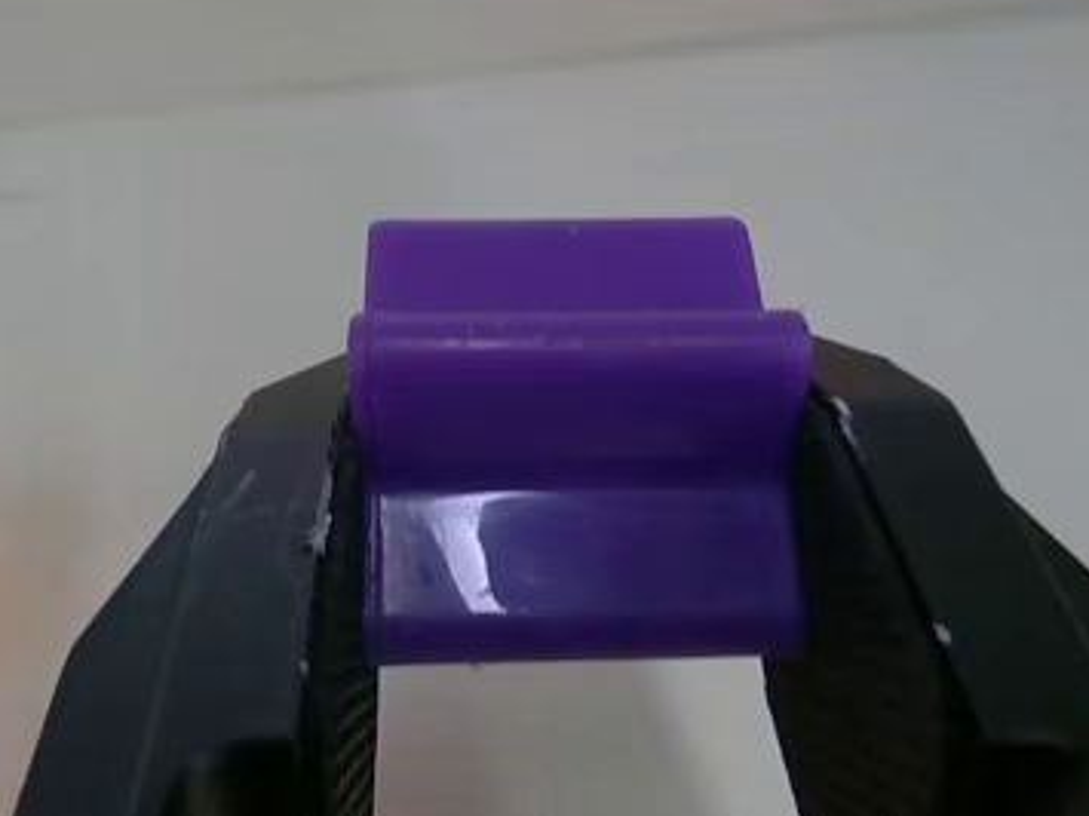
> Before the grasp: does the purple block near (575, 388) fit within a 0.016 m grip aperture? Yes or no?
no
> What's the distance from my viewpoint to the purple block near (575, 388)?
I'd say 3.0 in.
